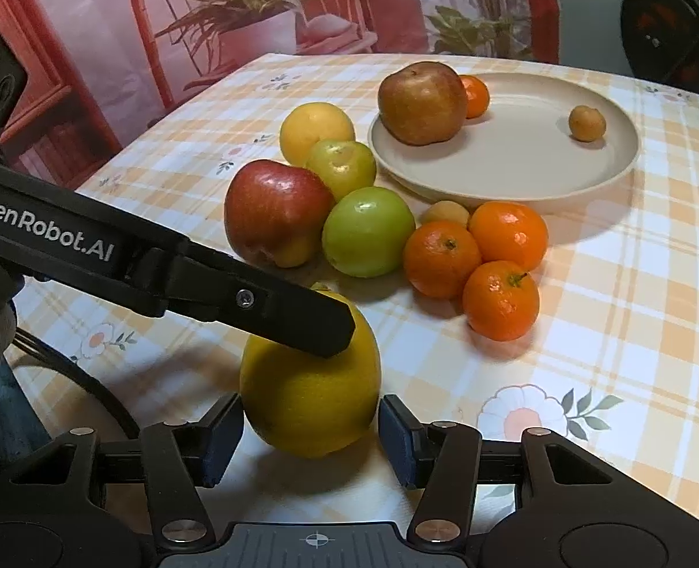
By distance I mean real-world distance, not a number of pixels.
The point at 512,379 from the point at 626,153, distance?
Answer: 18.6 cm
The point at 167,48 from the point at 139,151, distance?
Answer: 28.4 cm
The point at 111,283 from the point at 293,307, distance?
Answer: 5.6 cm
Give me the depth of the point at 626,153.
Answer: 23.8 cm
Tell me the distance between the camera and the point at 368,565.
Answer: 4.9 cm
